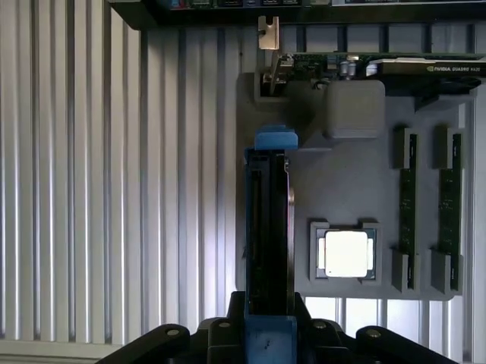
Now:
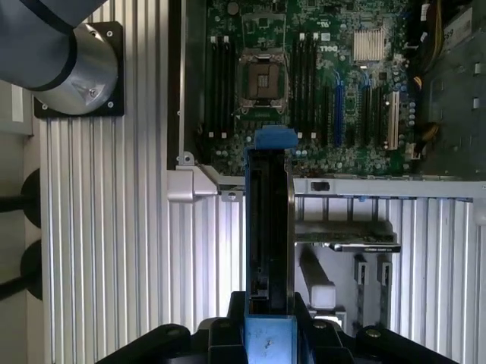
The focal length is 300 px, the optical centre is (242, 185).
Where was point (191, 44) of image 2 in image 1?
out of view
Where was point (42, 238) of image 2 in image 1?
out of view
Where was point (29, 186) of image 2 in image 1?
out of view
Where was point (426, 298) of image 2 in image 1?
out of view
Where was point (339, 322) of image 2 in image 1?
[369, 242]
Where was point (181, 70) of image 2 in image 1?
out of view
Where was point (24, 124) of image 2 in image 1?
out of view
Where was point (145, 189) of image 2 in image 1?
[48, 30]
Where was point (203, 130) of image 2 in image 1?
out of view
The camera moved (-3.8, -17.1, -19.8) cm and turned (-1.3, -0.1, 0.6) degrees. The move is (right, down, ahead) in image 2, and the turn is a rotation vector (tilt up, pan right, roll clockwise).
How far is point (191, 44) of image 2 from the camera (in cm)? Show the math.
Match in image 1: out of view, so can't triangulate
Depth ≈ 38.9 cm
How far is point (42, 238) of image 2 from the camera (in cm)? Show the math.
Match in image 1: out of view, so can't triangulate
Depth ≈ 52.4 cm
